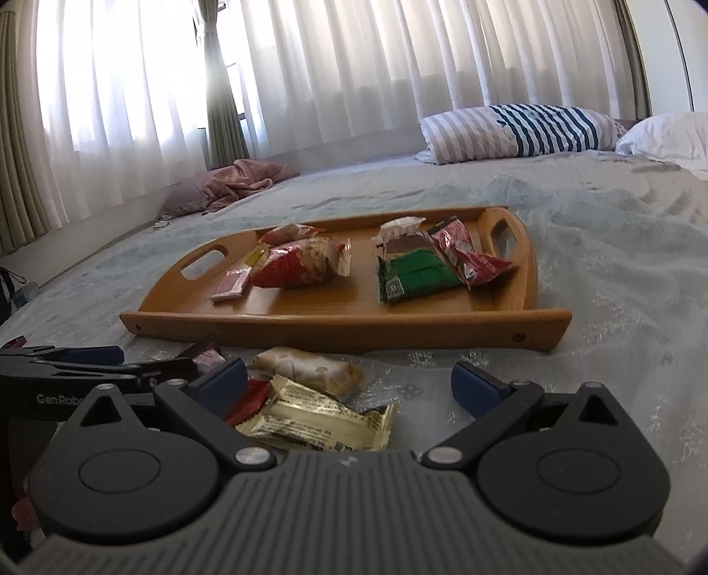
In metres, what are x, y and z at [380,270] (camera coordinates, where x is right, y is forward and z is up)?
(0.022, 0.251, 0.008)

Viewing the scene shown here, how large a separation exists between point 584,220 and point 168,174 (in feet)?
5.114

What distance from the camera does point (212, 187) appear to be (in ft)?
3.819

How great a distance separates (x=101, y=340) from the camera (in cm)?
28.5

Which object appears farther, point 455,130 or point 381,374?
point 455,130

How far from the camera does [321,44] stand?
141.5cm

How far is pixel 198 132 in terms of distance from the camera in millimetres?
1470

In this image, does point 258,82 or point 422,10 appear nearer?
point 422,10

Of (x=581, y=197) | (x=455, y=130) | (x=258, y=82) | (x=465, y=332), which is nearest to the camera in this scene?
(x=465, y=332)

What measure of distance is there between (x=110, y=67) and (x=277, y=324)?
4.894 feet

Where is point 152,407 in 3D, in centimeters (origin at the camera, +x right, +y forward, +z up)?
(-5.6, 7.6, -3.5)

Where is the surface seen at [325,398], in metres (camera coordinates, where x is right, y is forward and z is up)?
(-0.013, 0.153, -0.057)

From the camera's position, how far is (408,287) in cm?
23.3

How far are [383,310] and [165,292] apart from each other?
0.237 m

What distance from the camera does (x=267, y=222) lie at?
57.9 centimetres

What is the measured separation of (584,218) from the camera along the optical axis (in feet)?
0.929

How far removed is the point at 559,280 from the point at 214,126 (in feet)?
5.879

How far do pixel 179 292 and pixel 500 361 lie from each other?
12.49 inches

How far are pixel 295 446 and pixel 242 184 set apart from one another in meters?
1.219

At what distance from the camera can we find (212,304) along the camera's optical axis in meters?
0.303

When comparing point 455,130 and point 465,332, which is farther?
point 455,130

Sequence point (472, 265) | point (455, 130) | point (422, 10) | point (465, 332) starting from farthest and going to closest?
1. point (422, 10)
2. point (455, 130)
3. point (472, 265)
4. point (465, 332)

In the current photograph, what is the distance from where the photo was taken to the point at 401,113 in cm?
150.6
